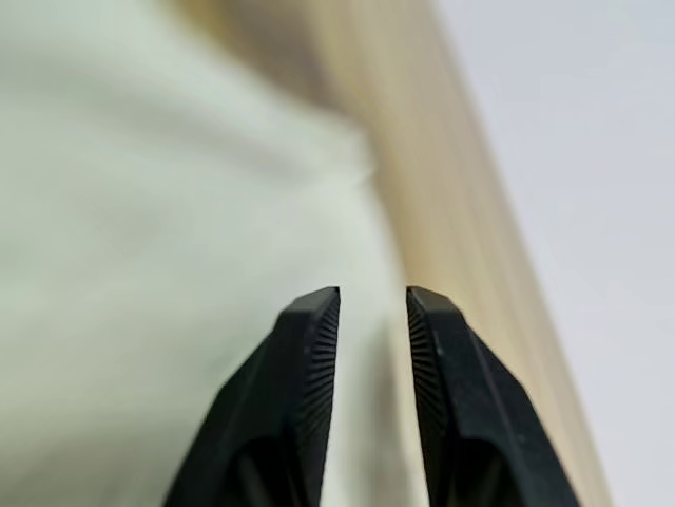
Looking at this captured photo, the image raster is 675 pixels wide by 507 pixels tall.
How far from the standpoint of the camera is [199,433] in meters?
0.058

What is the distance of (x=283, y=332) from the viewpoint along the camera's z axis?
6.8 centimetres
